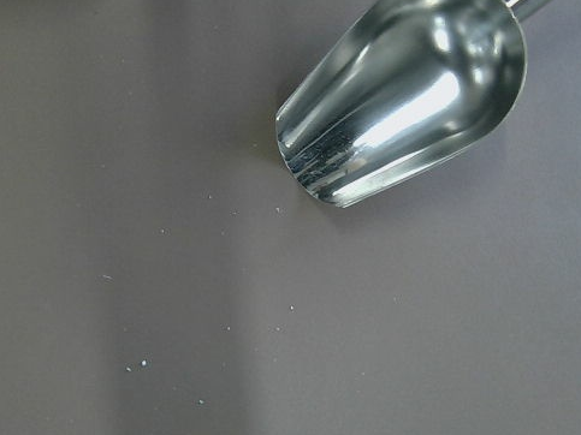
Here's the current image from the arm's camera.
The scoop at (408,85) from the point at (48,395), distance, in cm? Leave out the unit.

29.8

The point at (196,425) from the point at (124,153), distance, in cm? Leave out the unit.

18.2

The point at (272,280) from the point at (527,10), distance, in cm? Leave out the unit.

22.3

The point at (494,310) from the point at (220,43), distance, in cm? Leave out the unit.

24.0

